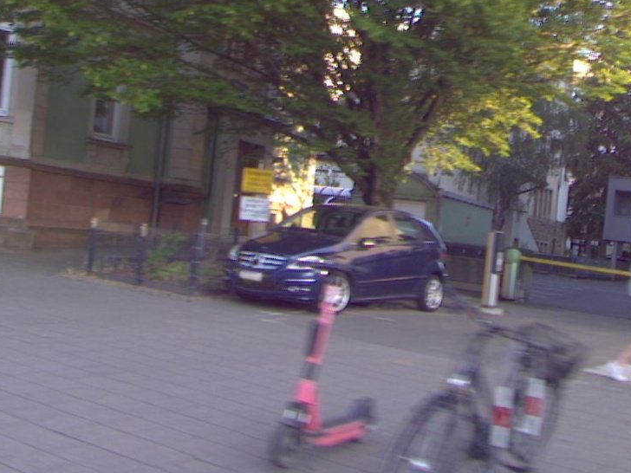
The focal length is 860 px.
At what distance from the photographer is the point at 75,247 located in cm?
2060

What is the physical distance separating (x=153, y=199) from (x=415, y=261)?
37.0 ft

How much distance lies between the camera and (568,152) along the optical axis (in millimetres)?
49232

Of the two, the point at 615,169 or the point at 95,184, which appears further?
the point at 615,169

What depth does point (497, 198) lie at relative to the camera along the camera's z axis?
1896 inches

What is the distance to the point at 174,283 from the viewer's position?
1361cm

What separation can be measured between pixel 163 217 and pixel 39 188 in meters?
4.26

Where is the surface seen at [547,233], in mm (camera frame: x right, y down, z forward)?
(16744, -218, 60170)

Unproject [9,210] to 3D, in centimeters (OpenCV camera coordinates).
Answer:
(-600, -49, 1788)

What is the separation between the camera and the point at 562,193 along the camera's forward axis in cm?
6234

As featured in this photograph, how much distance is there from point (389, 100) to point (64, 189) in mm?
8487

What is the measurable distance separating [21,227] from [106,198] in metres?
3.89

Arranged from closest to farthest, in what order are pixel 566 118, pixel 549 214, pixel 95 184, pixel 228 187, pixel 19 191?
pixel 19 191, pixel 95 184, pixel 228 187, pixel 566 118, pixel 549 214

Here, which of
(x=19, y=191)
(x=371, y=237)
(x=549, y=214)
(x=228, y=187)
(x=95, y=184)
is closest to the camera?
(x=371, y=237)

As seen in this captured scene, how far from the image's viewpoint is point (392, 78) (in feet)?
52.2

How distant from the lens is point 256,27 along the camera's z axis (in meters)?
15.1

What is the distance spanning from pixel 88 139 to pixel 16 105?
3.10 meters

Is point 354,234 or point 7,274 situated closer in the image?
point 354,234

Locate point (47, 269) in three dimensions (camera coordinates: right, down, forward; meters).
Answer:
(-4.57, 0.56, 15.42)

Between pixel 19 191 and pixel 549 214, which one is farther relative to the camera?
pixel 549 214

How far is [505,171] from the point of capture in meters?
46.9

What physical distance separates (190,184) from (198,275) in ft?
30.7

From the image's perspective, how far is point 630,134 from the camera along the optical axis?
2480 inches
